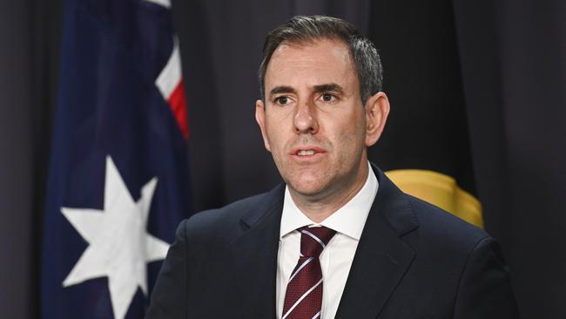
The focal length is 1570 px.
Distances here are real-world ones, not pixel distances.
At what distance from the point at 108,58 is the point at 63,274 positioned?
699mm

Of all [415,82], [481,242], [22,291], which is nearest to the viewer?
[481,242]

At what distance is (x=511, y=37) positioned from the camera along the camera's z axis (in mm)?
5348

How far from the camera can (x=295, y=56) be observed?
10.8 feet

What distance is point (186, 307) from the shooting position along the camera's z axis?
3340 mm

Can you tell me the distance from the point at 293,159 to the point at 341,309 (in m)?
0.33

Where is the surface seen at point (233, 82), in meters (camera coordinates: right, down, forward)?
(-0.19, -0.29, 5.98)

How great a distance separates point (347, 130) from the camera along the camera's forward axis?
3.26 metres

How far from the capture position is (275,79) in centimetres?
333

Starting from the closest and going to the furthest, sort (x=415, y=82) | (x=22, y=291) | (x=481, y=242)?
(x=481, y=242) < (x=415, y=82) < (x=22, y=291)

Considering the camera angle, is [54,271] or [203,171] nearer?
[54,271]

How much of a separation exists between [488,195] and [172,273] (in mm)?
2209

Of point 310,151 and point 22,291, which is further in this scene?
point 22,291

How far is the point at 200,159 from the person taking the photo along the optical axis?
6047 millimetres

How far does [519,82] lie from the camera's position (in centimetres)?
530

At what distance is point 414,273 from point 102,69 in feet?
7.13

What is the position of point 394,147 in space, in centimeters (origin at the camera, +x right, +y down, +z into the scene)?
(32, -3, 457)

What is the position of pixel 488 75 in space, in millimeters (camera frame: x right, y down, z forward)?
(707, -289, 5402)

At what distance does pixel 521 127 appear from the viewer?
527 centimetres

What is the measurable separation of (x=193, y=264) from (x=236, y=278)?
0.15 meters

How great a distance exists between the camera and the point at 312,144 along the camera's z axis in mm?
3170

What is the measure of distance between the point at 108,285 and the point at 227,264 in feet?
5.21

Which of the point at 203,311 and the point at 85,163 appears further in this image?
the point at 85,163
